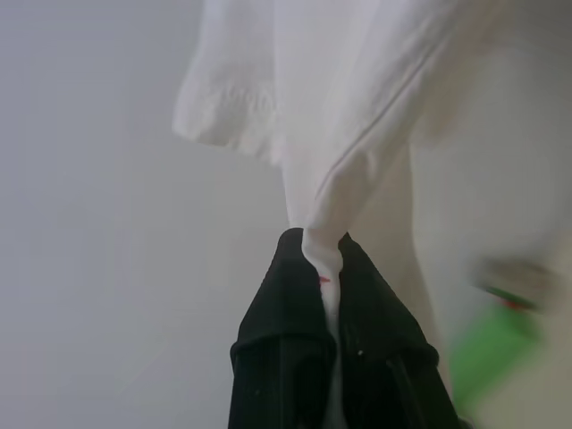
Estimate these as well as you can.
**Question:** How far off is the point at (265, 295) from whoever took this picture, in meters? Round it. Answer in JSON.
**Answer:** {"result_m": 0.06}

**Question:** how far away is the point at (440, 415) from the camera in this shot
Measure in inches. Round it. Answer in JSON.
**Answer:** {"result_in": 2}

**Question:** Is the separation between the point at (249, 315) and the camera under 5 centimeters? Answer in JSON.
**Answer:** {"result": false}

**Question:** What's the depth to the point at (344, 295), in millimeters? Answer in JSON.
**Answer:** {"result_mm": 64}

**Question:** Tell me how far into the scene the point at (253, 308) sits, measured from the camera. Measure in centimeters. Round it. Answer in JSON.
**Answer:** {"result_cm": 6}

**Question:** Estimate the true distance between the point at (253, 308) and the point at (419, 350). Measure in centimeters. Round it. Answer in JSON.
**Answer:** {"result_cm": 3}

